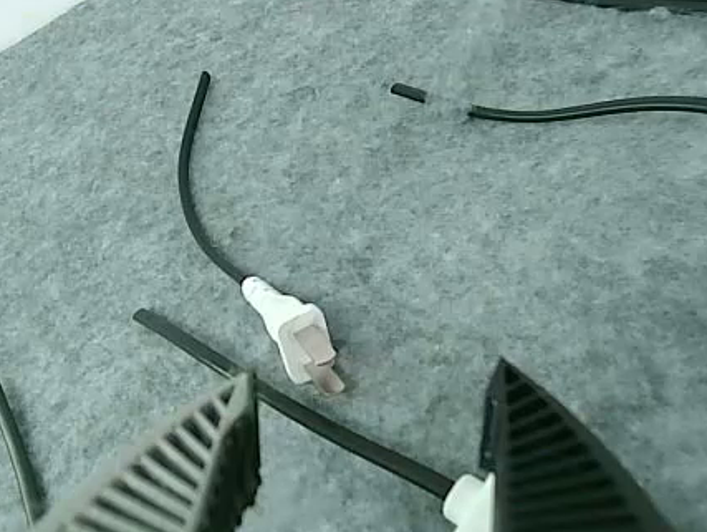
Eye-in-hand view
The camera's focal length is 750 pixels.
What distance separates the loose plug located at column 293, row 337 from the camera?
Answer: approximately 213 millimetres
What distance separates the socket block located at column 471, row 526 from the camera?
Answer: approximately 163 millimetres
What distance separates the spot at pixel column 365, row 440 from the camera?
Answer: approximately 201 millimetres
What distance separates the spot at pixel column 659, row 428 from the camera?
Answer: approximately 180 millimetres
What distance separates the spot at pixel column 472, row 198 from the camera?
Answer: approximately 237 millimetres
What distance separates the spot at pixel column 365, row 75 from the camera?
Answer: approximately 288 millimetres
